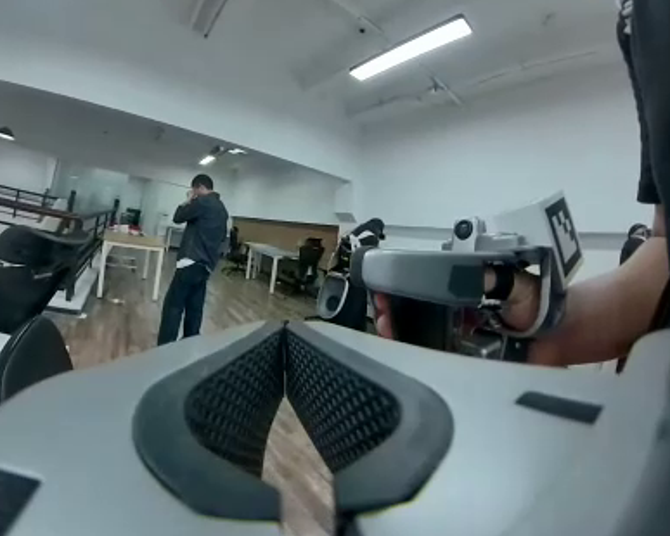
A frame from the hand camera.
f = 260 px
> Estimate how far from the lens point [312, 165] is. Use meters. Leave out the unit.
3.43
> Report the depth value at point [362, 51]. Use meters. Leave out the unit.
2.35
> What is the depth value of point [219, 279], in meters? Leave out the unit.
4.92
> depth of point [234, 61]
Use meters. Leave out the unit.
2.33
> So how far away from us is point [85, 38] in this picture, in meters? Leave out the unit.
1.15
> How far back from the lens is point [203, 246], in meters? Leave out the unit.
1.89
